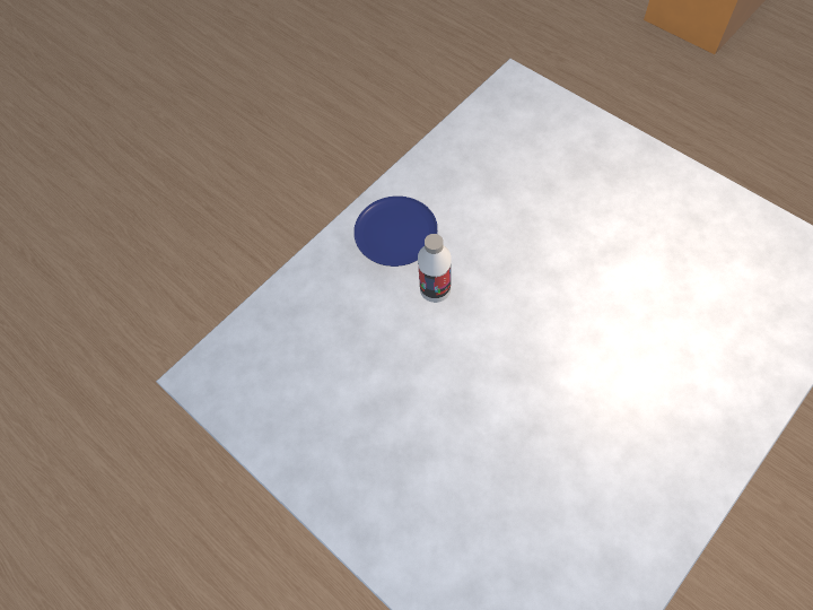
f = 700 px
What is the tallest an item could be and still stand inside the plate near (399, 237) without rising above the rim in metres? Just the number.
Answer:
0.009
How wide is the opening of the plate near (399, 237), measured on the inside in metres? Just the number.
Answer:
0.151
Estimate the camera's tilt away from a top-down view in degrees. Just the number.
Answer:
29
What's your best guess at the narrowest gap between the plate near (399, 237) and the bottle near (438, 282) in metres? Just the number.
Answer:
0.035
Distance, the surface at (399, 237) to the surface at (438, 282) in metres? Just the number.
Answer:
0.165
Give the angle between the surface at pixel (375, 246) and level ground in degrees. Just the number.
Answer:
0
